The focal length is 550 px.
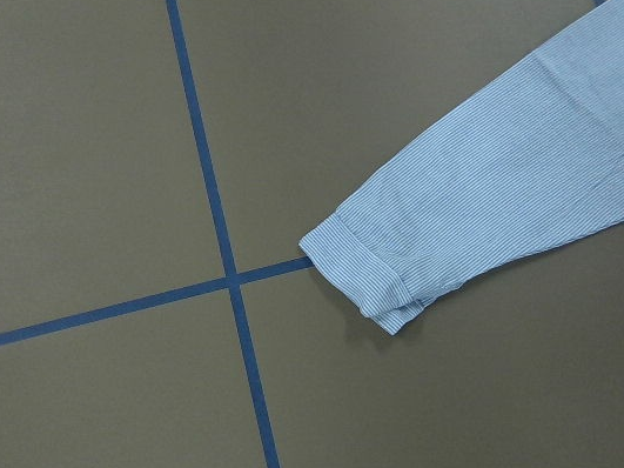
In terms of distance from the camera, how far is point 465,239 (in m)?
0.474

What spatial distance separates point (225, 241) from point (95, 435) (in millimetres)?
192

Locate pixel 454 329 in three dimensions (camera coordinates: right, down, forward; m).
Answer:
(0.121, 0.081, 0.459)

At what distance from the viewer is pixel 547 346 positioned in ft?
1.484

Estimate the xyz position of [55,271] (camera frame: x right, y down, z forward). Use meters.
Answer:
(-0.224, 0.032, 0.482)

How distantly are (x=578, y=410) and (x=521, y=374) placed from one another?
0.054 meters

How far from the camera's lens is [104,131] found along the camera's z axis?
51.2 centimetres

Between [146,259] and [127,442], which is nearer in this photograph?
[127,442]

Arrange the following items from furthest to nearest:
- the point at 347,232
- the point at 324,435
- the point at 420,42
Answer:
the point at 420,42 > the point at 347,232 > the point at 324,435

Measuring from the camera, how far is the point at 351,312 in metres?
0.466

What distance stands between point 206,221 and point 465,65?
28.1 centimetres

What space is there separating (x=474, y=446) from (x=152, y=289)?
0.299 meters

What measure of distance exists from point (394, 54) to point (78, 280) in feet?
1.157

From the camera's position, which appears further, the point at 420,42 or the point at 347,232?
the point at 420,42

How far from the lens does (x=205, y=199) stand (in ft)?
1.616

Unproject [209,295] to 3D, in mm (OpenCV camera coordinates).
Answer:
(-88, 53, 472)

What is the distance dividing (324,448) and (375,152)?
10.23 inches

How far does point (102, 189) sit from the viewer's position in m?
0.498

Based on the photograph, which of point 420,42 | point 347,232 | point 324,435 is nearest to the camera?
point 324,435

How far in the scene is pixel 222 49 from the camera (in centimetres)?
52.6

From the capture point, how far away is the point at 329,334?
46.1 centimetres

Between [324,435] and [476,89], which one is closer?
[324,435]

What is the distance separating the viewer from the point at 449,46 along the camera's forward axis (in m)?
0.518
